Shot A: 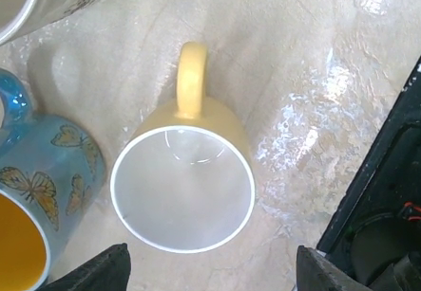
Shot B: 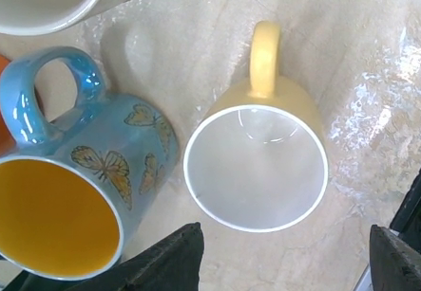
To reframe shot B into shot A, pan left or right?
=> right
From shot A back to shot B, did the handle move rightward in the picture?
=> yes
